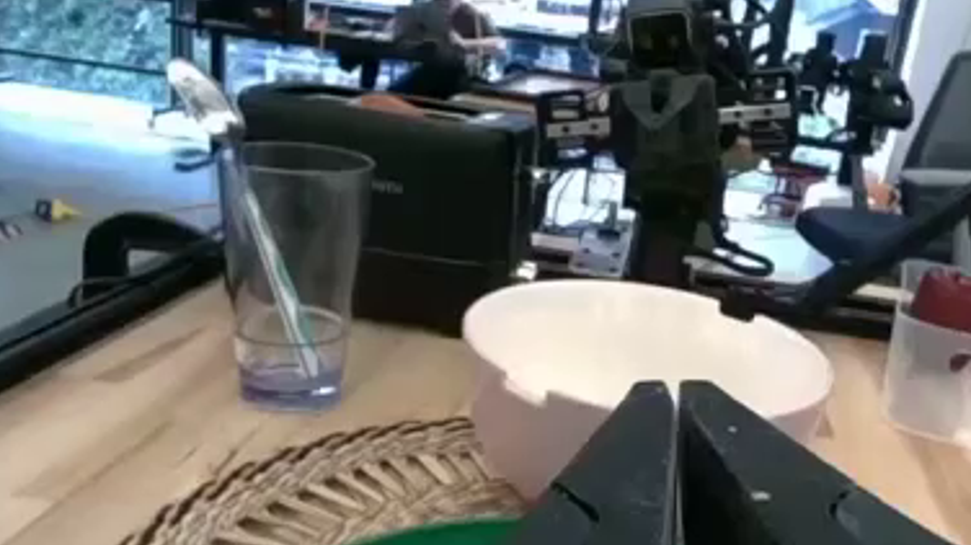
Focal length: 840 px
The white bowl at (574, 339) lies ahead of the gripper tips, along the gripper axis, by 35 centimetres.
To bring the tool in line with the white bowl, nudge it left.
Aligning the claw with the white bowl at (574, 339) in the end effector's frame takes 2 centimetres to the left and 15 centimetres down.
